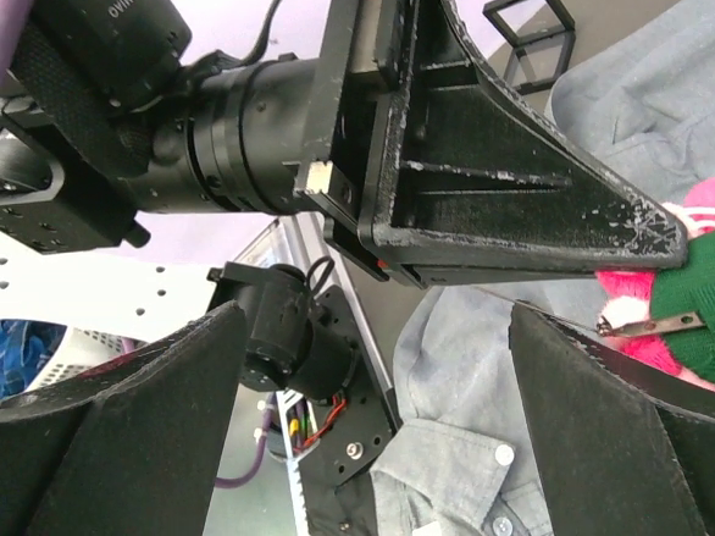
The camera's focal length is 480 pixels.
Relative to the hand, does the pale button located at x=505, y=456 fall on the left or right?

Right

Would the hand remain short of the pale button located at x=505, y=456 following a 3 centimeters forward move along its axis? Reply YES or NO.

NO

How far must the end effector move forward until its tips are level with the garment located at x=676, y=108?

23.0 centimeters

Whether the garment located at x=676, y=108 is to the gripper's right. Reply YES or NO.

YES

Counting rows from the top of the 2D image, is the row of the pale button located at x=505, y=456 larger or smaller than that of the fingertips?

Larger

